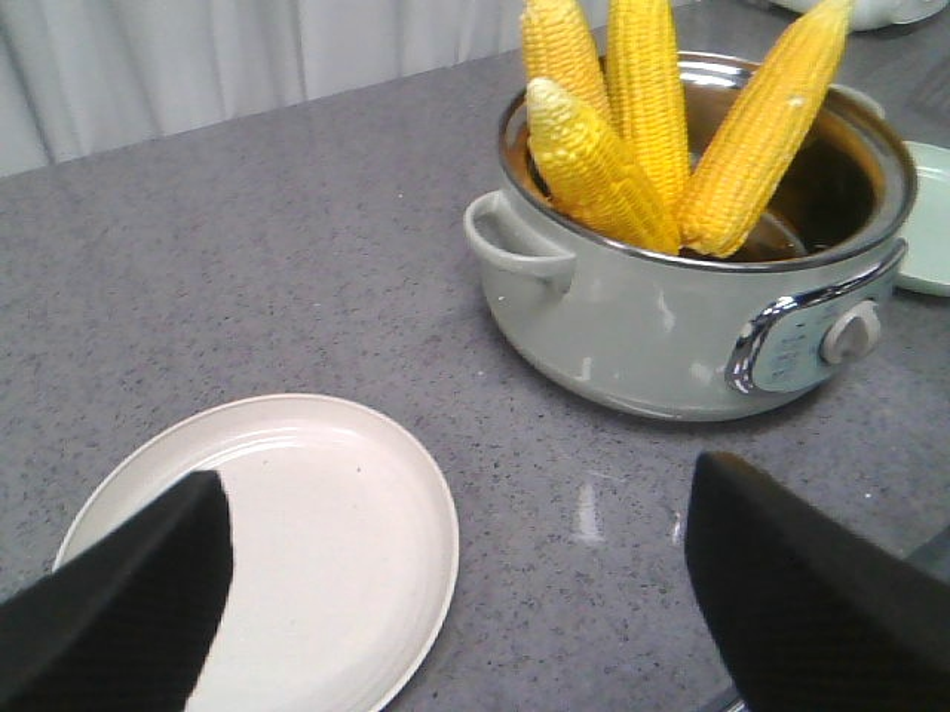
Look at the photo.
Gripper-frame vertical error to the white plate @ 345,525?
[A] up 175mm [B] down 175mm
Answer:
[B] down 175mm
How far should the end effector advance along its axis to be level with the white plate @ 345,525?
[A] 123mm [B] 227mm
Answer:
[B] 227mm
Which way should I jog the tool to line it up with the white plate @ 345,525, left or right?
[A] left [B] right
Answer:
[A] left
